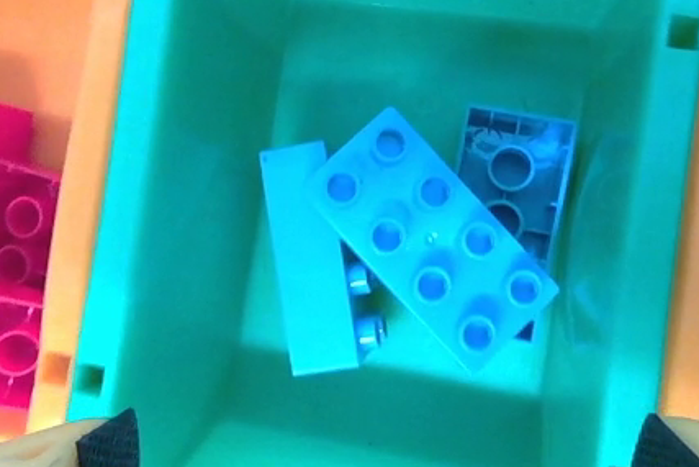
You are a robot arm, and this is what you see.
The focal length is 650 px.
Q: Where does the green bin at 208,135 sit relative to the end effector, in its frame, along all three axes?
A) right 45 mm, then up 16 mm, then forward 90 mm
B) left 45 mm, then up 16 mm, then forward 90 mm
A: B
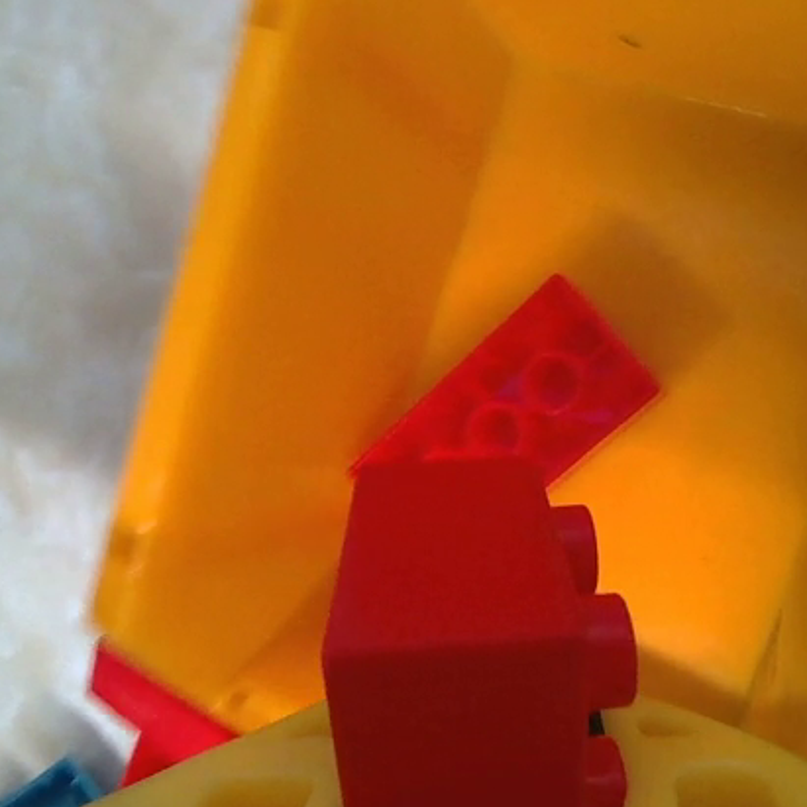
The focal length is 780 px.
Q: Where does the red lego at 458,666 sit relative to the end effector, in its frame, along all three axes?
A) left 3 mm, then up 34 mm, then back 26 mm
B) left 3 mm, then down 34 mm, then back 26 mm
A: A
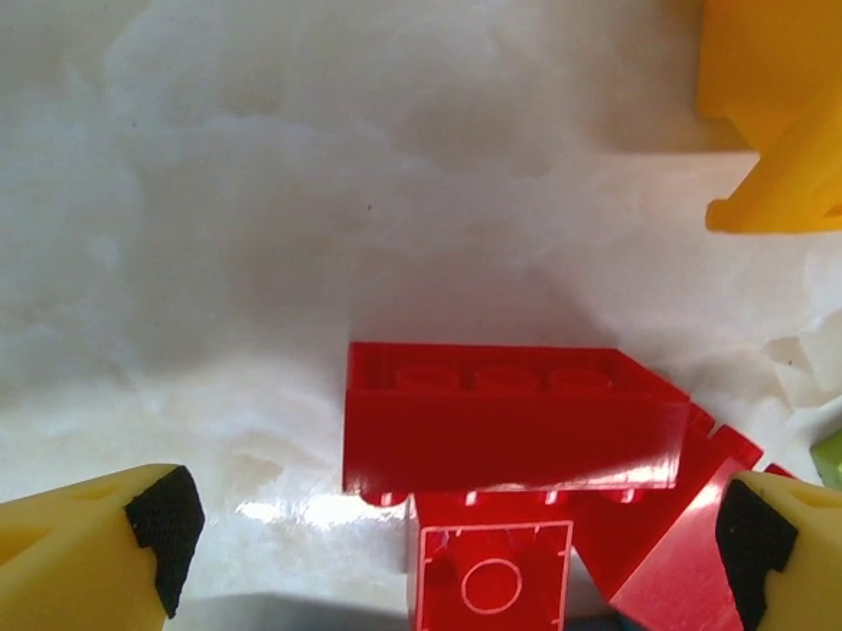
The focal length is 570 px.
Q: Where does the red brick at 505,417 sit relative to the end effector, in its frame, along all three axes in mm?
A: right 9 mm, then up 8 mm, then forward 11 mm
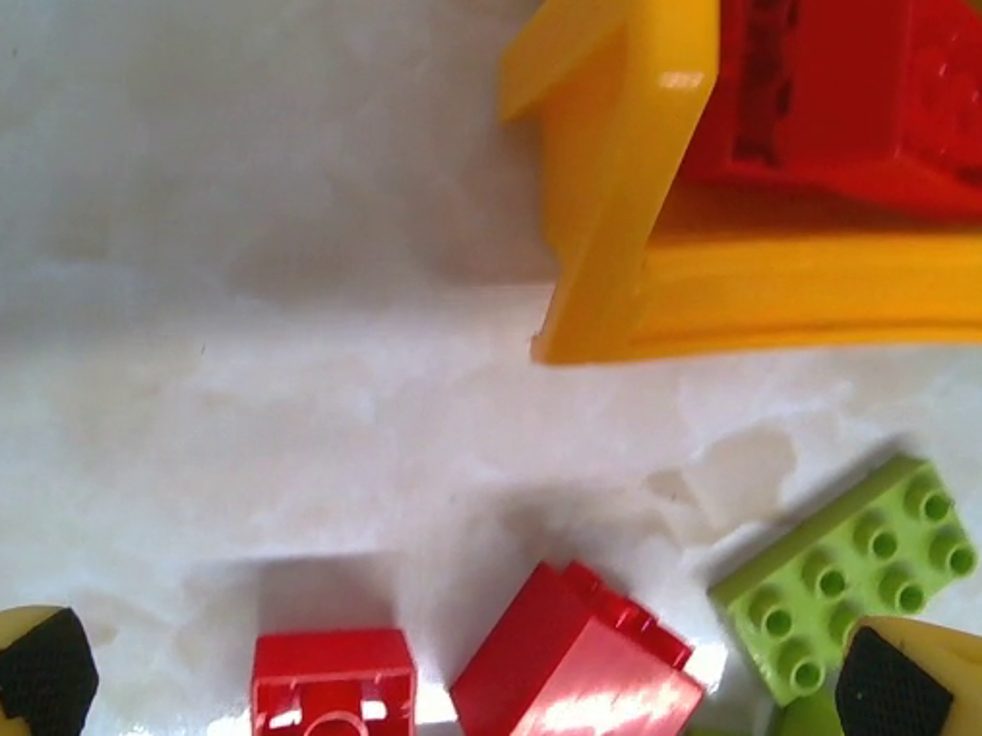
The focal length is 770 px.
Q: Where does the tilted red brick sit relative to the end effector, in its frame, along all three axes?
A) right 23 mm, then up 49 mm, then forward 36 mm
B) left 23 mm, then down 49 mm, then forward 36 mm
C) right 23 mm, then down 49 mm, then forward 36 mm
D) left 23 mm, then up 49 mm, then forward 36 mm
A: C
